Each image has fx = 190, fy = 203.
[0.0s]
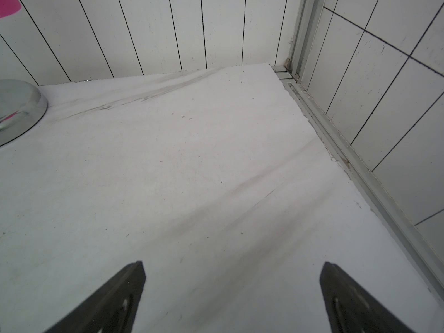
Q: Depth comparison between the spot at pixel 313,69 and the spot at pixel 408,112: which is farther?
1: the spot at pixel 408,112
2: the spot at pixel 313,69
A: 2: the spot at pixel 313,69
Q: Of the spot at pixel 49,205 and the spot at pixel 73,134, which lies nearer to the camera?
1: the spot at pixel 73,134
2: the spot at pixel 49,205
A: 2: the spot at pixel 49,205
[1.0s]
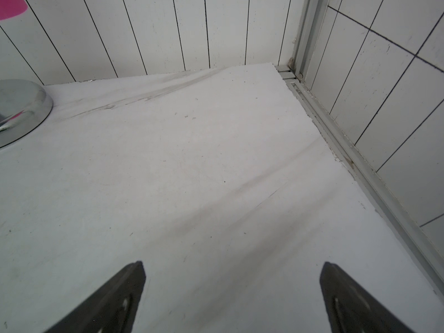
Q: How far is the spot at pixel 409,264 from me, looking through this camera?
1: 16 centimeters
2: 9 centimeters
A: 1: 16 centimeters
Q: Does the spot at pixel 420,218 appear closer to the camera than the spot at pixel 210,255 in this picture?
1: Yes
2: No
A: 2: No
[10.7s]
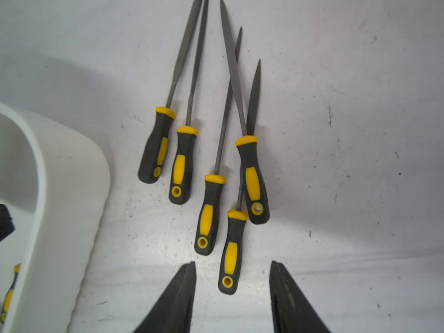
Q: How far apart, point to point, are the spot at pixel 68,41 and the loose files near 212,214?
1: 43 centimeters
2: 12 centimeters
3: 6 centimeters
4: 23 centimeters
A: 4: 23 centimeters
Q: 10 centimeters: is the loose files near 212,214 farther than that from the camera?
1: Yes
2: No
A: 1: Yes
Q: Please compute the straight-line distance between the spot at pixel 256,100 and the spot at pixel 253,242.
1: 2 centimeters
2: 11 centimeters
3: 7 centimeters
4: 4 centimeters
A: 2: 11 centimeters
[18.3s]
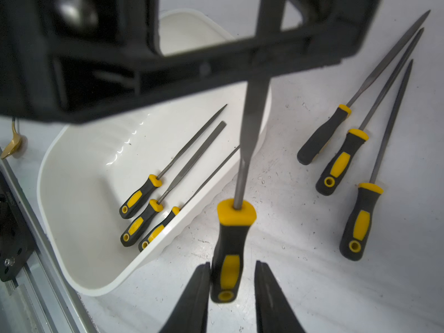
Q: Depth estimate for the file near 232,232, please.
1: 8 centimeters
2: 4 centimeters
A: 1: 8 centimeters
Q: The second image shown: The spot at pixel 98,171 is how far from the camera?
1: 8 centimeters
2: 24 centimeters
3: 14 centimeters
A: 2: 24 centimeters
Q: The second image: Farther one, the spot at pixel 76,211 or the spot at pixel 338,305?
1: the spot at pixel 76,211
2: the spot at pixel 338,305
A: 1: the spot at pixel 76,211
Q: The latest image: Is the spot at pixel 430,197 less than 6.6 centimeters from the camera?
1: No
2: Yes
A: 1: No
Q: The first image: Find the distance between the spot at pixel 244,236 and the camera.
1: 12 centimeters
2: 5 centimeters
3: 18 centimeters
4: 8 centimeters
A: 3: 18 centimeters
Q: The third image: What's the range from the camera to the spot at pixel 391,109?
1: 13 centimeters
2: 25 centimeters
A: 1: 13 centimeters
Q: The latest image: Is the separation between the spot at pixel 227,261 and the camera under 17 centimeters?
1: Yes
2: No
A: 1: Yes
